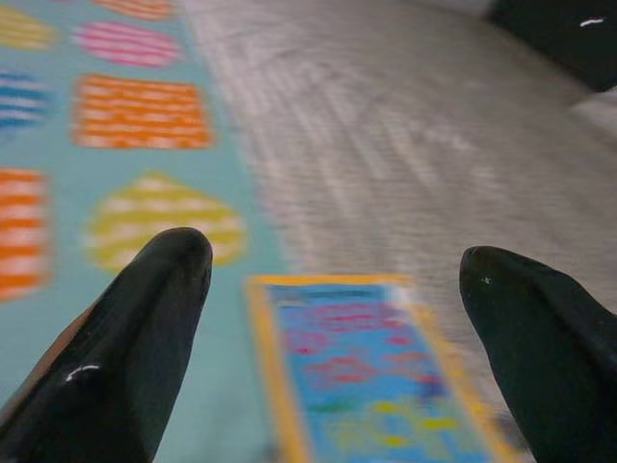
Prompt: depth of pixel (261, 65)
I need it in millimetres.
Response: 620 millimetres

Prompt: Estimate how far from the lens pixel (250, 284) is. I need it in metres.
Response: 0.313 metres

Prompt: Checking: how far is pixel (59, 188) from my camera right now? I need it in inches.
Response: 12.6 inches

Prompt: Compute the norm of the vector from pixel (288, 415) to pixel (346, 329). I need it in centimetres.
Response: 8.7 centimetres

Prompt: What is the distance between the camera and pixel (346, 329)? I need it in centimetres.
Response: 31.2 centimetres

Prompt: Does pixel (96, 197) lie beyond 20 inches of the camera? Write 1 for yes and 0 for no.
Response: 0

